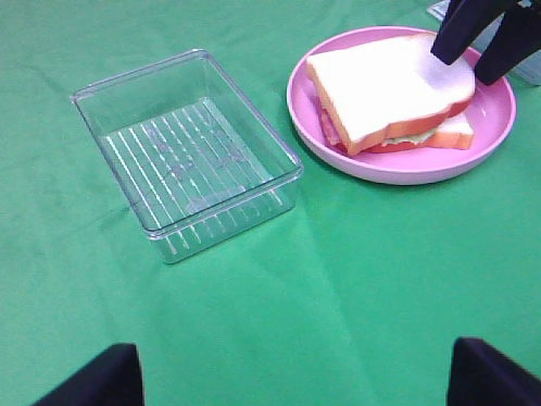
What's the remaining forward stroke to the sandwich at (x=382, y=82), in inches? Around 15.8 in.
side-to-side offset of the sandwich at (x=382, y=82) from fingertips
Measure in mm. Right 86 mm.
